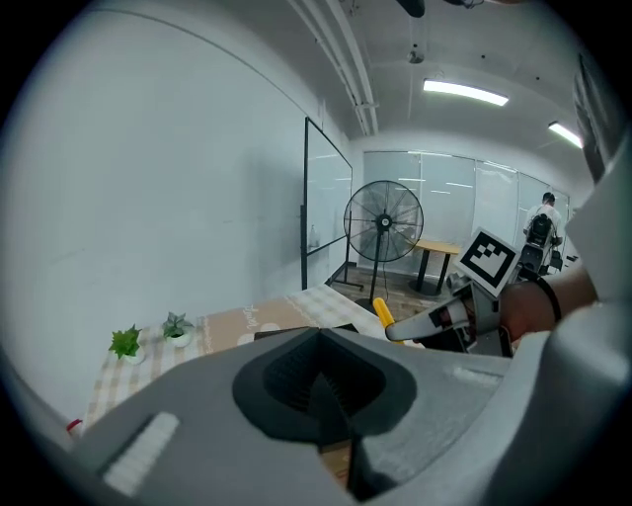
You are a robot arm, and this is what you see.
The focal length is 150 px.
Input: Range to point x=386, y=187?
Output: The depth is 48.0 in.
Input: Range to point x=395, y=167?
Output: The depth is 90.7 in.
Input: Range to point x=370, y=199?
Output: The depth is 50.4 in.
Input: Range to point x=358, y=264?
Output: The depth is 117.4 in.
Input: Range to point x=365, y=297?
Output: The depth is 74.5 in.
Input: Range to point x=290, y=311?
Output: The depth is 19.9 in.
